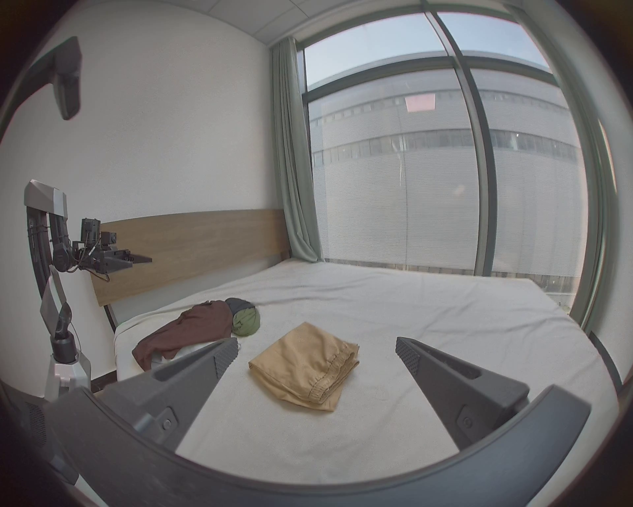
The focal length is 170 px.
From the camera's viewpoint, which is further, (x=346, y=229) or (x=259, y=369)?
(x=346, y=229)

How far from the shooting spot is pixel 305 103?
1.366 metres

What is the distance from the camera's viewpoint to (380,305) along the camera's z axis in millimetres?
713

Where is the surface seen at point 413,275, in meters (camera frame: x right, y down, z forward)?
(0.644, 0.139, 1.022)

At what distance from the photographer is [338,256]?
1.531 metres

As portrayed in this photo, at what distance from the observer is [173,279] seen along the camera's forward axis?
0.803 metres

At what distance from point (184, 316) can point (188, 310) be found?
29 mm

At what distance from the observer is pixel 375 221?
1.313m

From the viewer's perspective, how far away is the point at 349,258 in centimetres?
147.9

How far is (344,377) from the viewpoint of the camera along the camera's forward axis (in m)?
0.359

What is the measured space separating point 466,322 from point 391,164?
116.2 cm

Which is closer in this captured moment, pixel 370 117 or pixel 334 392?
pixel 334 392

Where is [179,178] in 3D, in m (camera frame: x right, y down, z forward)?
(-0.836, -0.466, 0.828)

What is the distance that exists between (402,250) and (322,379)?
115.5cm

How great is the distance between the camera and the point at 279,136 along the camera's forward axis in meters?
1.350

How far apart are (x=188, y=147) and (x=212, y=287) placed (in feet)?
3.116

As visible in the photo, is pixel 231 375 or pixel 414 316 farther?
pixel 414 316

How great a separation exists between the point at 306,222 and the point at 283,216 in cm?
25.3

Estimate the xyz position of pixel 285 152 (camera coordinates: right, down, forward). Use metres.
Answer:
(-0.263, -0.900, 1.367)

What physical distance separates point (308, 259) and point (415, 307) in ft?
3.243

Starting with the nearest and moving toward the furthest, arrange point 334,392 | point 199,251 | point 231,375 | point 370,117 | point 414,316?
point 334,392 → point 231,375 → point 414,316 → point 199,251 → point 370,117

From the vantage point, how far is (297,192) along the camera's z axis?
1.422m

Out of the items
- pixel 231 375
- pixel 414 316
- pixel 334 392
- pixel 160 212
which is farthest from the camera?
pixel 160 212
